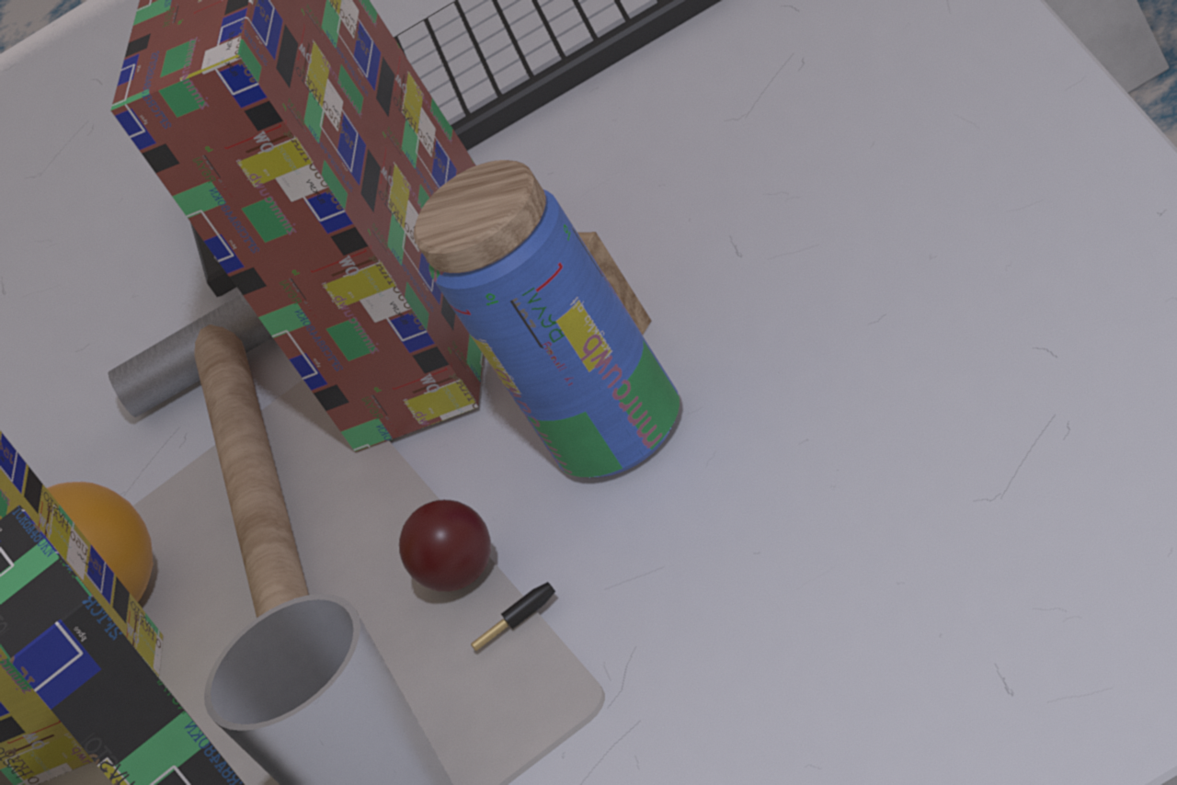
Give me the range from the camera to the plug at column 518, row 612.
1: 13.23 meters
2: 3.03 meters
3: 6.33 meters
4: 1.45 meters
4
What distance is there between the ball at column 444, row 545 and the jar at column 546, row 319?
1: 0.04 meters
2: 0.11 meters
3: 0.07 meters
2
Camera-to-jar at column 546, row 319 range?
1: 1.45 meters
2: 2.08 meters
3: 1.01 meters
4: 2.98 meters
1
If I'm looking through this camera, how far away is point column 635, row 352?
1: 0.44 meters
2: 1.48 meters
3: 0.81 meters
2
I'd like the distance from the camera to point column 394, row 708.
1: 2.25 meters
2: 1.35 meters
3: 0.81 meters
2
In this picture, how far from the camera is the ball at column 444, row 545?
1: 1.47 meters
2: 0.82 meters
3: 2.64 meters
1
